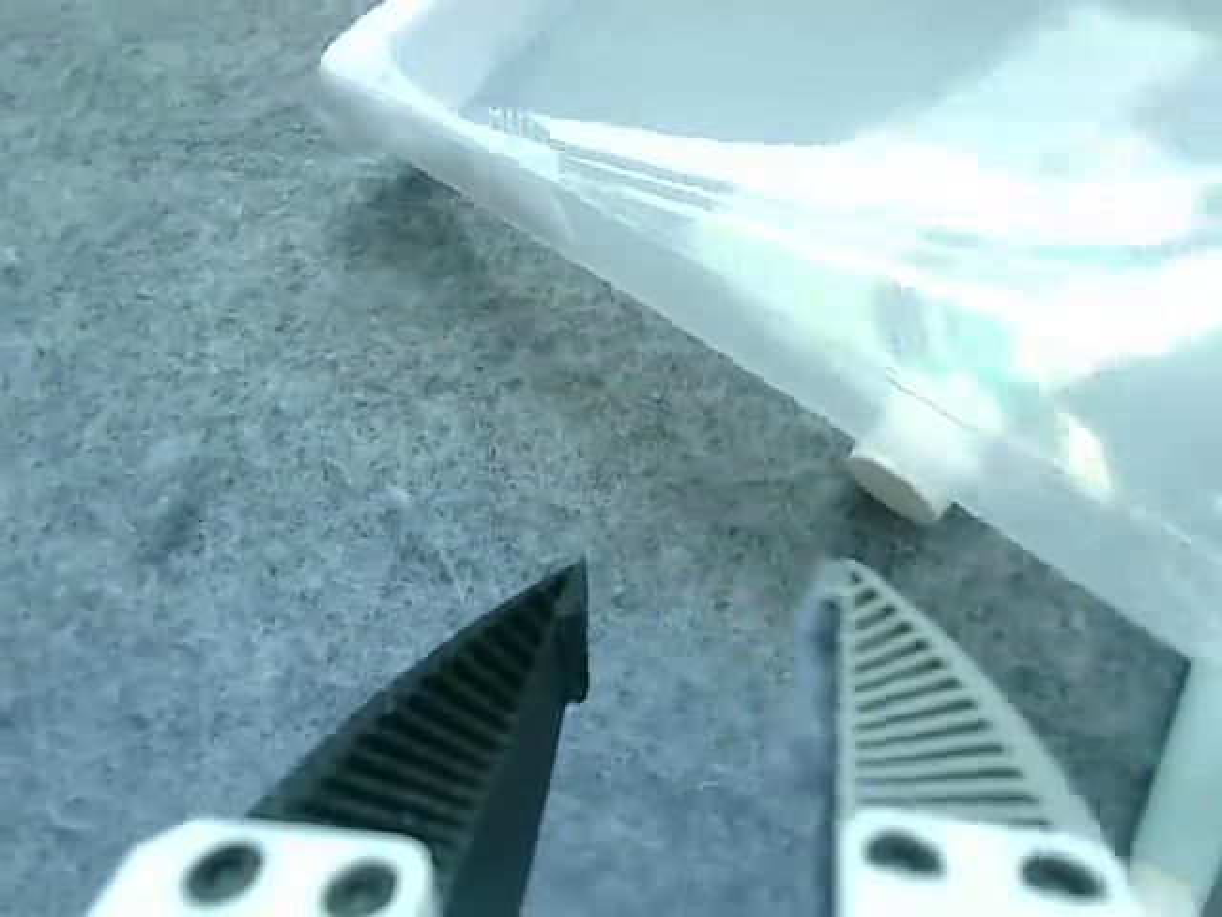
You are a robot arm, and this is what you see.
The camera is 168mm above the floor.
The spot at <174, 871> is 94mm above the floor.
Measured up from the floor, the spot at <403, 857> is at 90mm.
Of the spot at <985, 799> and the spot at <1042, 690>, the spot at <985, 799> is higher.
